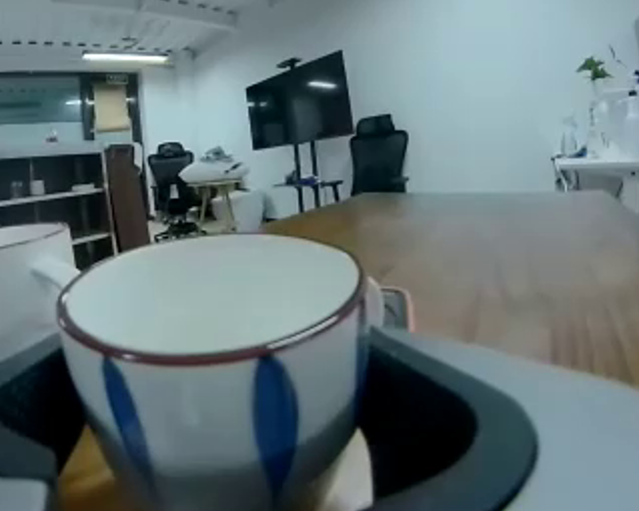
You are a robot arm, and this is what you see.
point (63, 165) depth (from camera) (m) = 1.53
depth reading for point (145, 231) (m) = 1.88
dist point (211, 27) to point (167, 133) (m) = 1.78
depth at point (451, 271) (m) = 0.32
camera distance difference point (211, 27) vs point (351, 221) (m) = 2.33
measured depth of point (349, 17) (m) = 2.33
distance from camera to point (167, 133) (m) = 3.91
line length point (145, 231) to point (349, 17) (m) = 2.63
